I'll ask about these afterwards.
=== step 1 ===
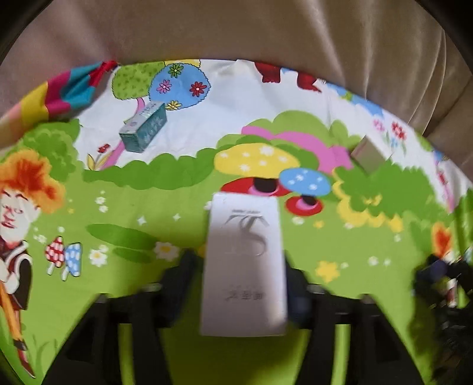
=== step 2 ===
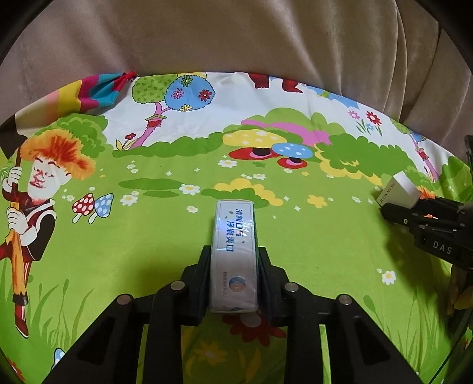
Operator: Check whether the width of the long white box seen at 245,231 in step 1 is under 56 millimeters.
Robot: yes
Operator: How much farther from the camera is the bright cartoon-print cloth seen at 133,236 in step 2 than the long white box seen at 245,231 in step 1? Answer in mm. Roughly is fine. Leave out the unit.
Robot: 36
